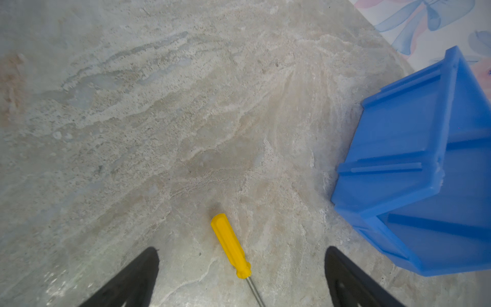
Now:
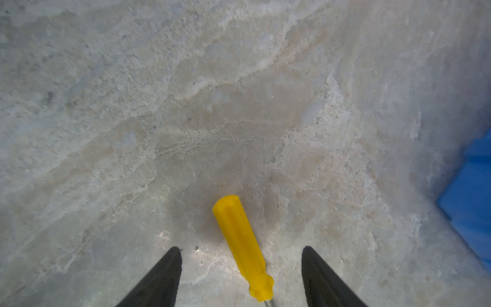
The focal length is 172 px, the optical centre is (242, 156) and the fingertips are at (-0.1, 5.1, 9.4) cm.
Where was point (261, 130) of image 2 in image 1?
[232, 172]
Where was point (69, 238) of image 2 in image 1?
[110, 264]
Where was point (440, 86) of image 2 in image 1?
[319, 138]
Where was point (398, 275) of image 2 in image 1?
[320, 248]
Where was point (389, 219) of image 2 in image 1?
[309, 214]
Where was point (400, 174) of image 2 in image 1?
[309, 187]
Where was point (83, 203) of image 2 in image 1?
[122, 236]
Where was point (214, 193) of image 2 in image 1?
[208, 215]
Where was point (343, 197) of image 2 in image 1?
[282, 205]
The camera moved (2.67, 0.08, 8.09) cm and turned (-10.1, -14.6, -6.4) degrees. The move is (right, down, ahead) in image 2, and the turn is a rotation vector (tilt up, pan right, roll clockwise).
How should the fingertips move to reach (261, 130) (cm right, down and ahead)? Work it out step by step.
In image 1: (232, 172)
Lens distortion: small
Corrected for the turn = (232, 172) rotated by (10.1, 14.6, 6.4) degrees = (276, 143)
Parallax in x = 276 - 261 = 15 px
Pixels from centre = 276 - 242 = 34 px
Depth = (focal length × move right - pixels from centre × move ahead) / parallax = (172 × 2.67 - 34 × 8.09) / 15 = (459.24 - 275.06) / 15 = 184.18 / 15 = 12.3 cm
Right of the camera = (x - centre x) × depth / focal length = (261 - 242) × 12.3 / 172 = 1.4 cm
Down from the camera = (y - centre y) × depth / focal length = (130 - 156) × 12.3 / 172 = -1.9 cm
Offset = (right, down, depth) - fingertips = (1.4, -1.9, 12.3) - (-0.1, 5.1, 9.4) = (1.5, -7.0, 2.9) cm
Between the fingers? no
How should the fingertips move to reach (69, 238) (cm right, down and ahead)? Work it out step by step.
In image 1: (110, 264)
Lens distortion: small
Corrected for the turn = (110, 264) rotated by (10.1, 14.6, 6.4) degrees = (169, 205)
Parallax in x = 169 - 69 = 100 px
Pixels from centre = 169 - 242 = -73 px
Depth = (focal length × move right - pixels from centre × move ahead) / parallax = (172 × 2.67 - (-73) × 8.09) / 100 = (459.24 - (-590.57)) / 100 = 1049.81 / 100 = 10.5 cm
Right of the camera ≈ -10.6 cm
Down from the camera ≈ 4.7 cm
Offset = (right, down, depth) - fingertips = (-10.6, 4.7, 10.5) - (-0.1, 5.1, 9.4) = (-10.5, -0.4, 1.1) cm
Between the fingers? no
